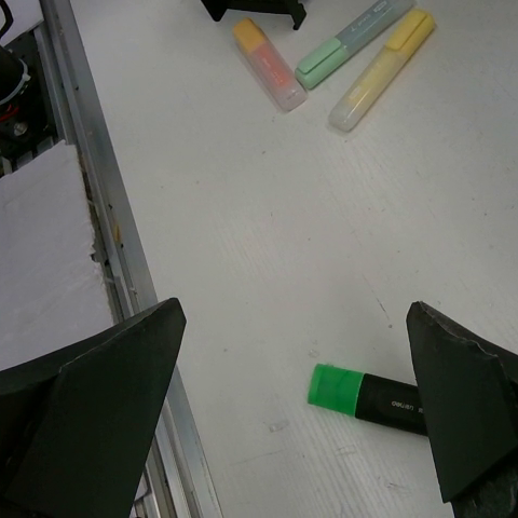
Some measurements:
If you read the image row by row starting at the top edge, which of the green cap at pixel (335, 387) or the yellow highlighter at pixel (416, 26) comes up first? Answer: The yellow highlighter
Compared with the yellow highlighter at pixel (416, 26), does the green cap at pixel (335, 387) have more room between it and the photo's top edge? Answer: Yes
Is the gripper's horizontal pixel coordinate larger or smaller than the green-capped highlighter at pixel (372, 22)'s, when x is measured from the right edge of the camera image? Answer: Larger
In a sideways sweep starting at the far left edge of the camera view, does the gripper line up with the yellow highlighter at pixel (416, 26) after or before its current spot? Answer: After
Annotating this image, I draw a line starting at the green-capped highlighter at pixel (372, 22) and ending at the gripper. Does it head left or right? Answer: Left
Does a push to the right in the image carry the green cap at pixel (335, 387) away from or toward the yellow highlighter at pixel (416, 26)? Answer: Toward
